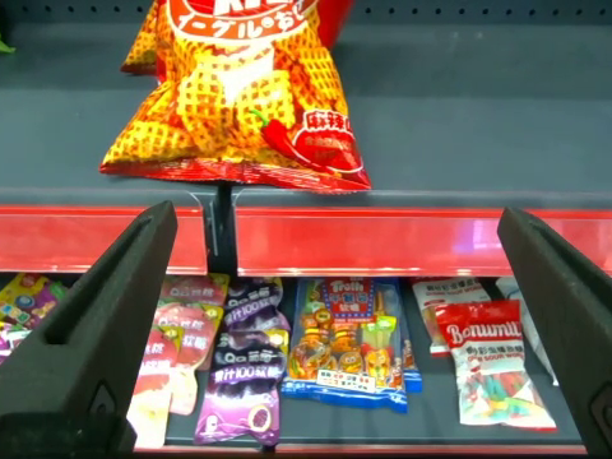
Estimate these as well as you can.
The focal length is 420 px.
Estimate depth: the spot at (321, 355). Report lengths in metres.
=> 0.596m
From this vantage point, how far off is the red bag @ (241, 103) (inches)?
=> 8.0in
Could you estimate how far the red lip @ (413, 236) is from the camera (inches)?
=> 9.0in
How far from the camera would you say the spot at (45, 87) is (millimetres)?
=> 332mm
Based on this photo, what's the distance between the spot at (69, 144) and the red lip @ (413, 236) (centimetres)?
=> 22.1cm
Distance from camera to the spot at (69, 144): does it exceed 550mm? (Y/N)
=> N
